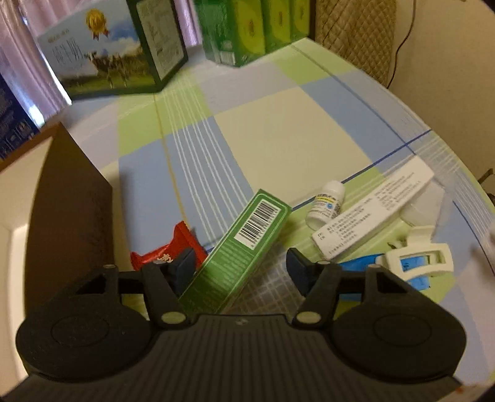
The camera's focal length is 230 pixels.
Q1. If you stood behind the camera looking the way it points, which hand would be on the side of the long white carton seen at (374,213): left or right?
A1. right

Q2. If the image centre were the origin and the x-axis pointed right, would the small white bottle seen at (326,209)'s x value be negative or positive?
A2. positive

